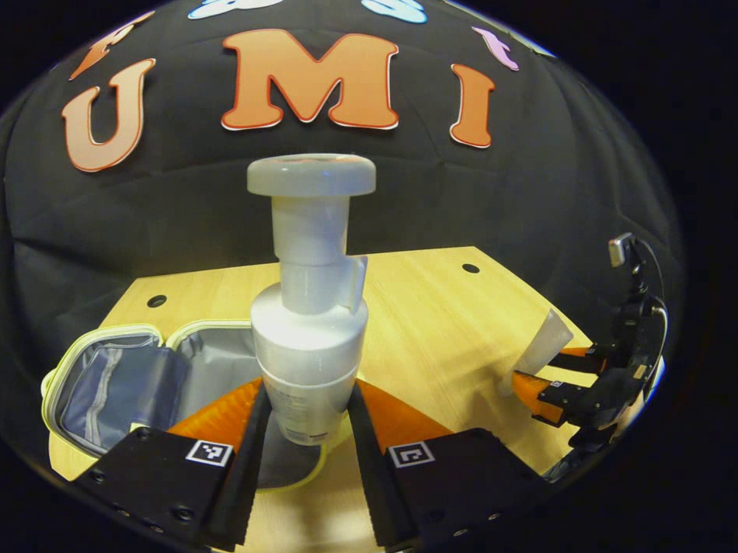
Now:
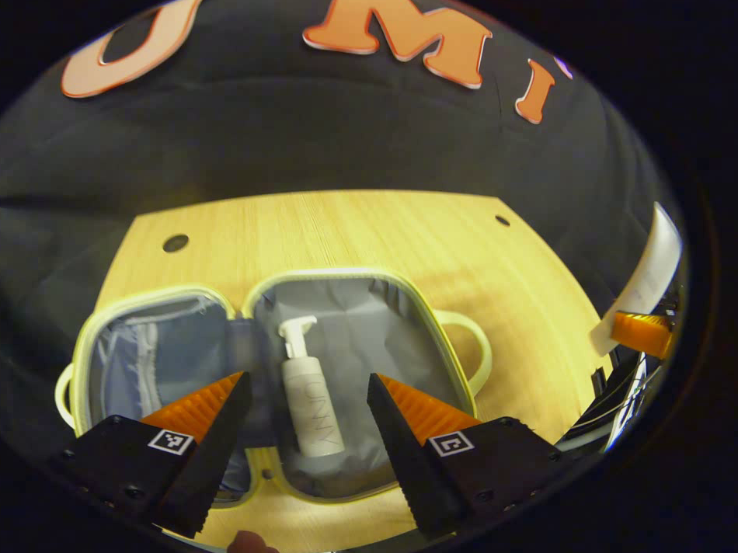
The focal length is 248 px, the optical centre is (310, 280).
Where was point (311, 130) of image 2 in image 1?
[253, 208]
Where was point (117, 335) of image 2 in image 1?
[98, 353]
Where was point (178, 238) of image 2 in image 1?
[159, 297]
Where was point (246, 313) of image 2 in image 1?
[172, 348]
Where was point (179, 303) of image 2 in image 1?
[136, 337]
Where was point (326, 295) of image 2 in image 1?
[240, 342]
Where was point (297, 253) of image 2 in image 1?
[240, 312]
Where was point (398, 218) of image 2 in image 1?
hidden
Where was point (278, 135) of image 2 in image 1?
[229, 215]
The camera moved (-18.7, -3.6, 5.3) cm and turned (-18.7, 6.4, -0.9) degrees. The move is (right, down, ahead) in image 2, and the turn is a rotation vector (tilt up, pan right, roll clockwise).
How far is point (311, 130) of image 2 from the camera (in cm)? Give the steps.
Same point in image 1: (253, 208)
Lens distortion: too large to triangulate
Depth by eye ≈ 39.0 cm
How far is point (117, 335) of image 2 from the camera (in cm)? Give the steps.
Same point in image 1: (98, 353)
Lens distortion: too large to triangulate
Depth by eye ≈ 26.8 cm
